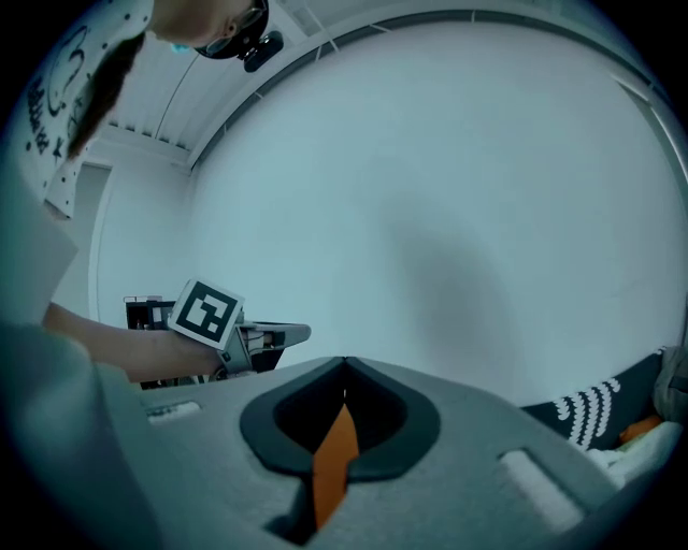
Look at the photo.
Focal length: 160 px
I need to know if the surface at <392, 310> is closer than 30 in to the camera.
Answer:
yes
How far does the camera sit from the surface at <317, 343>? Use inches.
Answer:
20.9 in
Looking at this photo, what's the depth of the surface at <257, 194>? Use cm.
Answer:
71.9 cm
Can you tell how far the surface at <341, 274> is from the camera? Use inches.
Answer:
19.6 in
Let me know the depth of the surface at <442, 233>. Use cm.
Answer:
37.5 cm
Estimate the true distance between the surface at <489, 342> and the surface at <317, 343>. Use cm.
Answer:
51.1 cm
